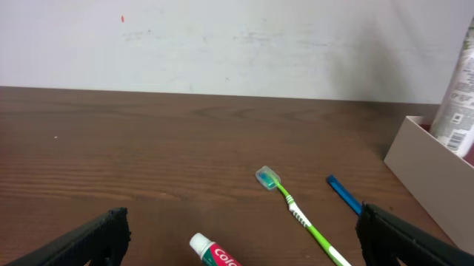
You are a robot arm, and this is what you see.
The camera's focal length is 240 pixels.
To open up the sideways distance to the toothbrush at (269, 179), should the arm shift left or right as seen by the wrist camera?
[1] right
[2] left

[2]

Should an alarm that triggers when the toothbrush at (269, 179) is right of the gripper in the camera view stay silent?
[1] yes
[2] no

[2]

